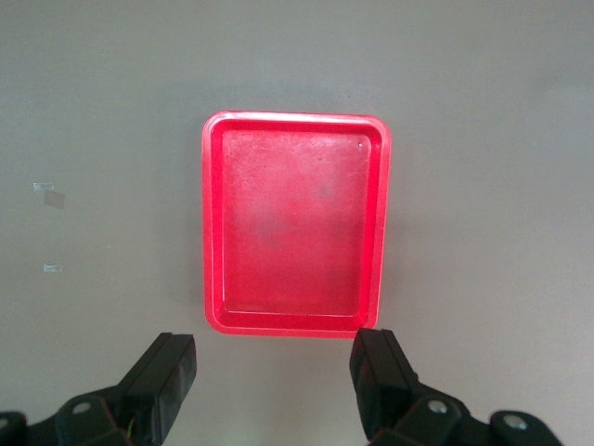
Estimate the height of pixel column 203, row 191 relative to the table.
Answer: ~1.0 in
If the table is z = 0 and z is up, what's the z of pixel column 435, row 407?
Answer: ~17.5 in
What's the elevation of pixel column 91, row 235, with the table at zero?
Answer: ~0.0 in
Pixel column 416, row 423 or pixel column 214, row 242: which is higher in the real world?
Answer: Pixel column 416, row 423
